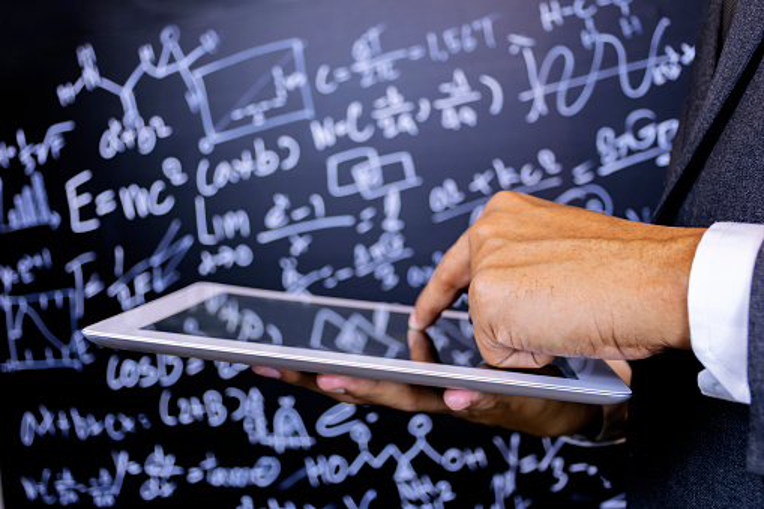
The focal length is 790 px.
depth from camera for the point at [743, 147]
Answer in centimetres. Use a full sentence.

Seen from the camera, the point at [743, 147] lies at a depth of 26.7 cm.

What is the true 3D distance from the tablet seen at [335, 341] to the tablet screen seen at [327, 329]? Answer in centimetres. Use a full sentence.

The vector from the tablet seen at [335, 341] to the tablet screen seen at [327, 329] has a length of 1.8 cm.

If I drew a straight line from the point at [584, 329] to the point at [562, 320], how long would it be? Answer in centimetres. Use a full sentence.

Measured point to point, the point at [584, 329] and the point at [562, 320] are 0.7 cm apart.

